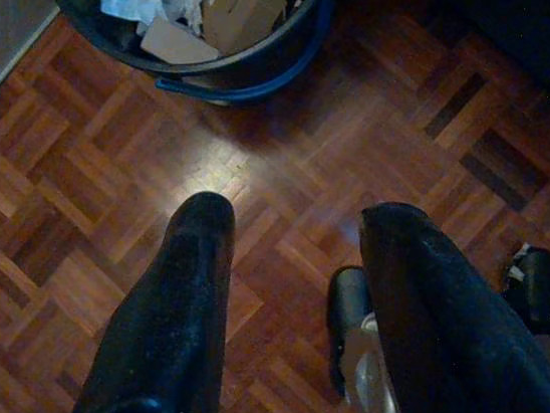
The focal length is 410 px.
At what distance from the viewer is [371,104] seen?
633 millimetres

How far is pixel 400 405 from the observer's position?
0.081 m

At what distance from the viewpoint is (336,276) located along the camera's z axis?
0.626 meters

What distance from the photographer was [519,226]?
62.7 cm

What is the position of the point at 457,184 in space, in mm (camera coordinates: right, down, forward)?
(281, -34, 629)

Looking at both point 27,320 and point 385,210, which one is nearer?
point 385,210

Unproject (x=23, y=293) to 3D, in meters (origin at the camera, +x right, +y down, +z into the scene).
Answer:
(-0.417, 0.145, 0.671)

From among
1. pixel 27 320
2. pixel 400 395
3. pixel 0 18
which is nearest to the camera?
pixel 400 395

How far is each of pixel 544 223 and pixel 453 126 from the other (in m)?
0.203

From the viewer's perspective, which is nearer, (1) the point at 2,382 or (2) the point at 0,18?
(2) the point at 0,18

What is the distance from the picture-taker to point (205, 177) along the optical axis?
64.8 centimetres

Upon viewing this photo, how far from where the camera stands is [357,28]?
632mm

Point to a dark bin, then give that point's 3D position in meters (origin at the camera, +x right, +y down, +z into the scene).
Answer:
(246, 78), at (-0.029, -0.129, 0.408)

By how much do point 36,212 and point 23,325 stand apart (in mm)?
187

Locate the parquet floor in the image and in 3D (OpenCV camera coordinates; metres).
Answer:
(65, 172), at (-0.345, -0.056, 0.662)

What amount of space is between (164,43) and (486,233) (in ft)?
1.748

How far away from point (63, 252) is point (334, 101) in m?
0.503

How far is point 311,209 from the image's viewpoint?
0.639 m

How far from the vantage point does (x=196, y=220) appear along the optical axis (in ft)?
0.270
